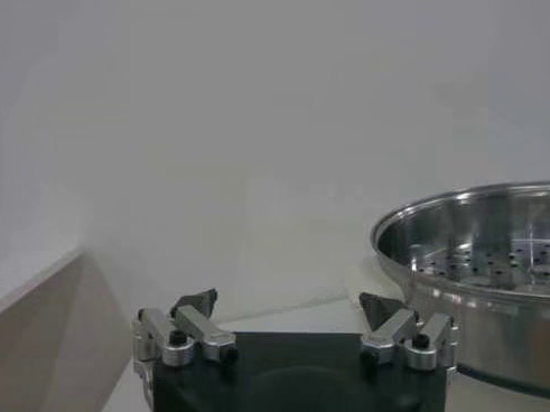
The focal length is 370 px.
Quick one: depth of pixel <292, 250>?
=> Looks like 27.0 in.
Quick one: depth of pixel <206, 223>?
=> Looks like 26.5 in.
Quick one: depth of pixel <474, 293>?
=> Looks like 9.9 in.
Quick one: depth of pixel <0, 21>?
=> Looks like 23.3 in.
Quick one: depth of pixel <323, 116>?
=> Looks like 24.8 in.
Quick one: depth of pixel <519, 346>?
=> Looks like 9.4 in.
